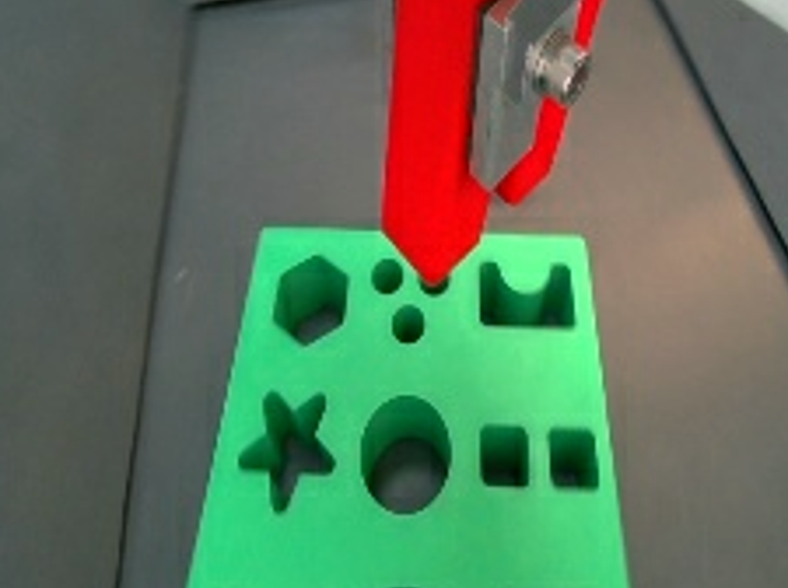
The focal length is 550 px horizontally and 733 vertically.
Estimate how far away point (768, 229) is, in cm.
44.1
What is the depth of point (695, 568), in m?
0.33
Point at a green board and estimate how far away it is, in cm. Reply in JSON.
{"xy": [390, 446], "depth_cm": 36.5}
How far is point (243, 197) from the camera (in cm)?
47.2
